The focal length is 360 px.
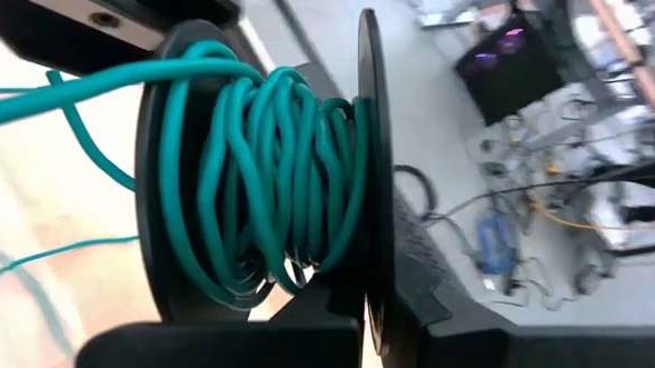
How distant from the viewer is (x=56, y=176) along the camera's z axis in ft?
0.74

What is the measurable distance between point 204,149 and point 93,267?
184 millimetres

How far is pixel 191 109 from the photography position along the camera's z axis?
0.280 ft

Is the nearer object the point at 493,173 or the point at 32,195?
the point at 32,195

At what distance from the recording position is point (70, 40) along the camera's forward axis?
104mm

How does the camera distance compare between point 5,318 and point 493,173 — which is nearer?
point 5,318

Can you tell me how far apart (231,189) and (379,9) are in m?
2.17

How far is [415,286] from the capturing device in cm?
7.1

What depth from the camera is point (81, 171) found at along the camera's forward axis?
0.765 feet

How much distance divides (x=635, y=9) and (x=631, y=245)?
1468mm

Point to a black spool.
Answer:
(378, 182)

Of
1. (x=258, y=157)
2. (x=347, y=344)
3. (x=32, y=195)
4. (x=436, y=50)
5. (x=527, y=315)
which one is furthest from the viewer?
(x=436, y=50)

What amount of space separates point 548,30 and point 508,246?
3.932 ft

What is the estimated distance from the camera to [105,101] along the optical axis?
25.7 centimetres

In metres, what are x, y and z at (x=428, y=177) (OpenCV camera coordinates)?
(0.476, -0.031, 1.687)

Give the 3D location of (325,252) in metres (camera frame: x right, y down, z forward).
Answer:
(-0.001, 0.017, 0.091)

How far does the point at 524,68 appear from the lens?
78.00 inches

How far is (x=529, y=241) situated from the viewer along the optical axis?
1.96 meters
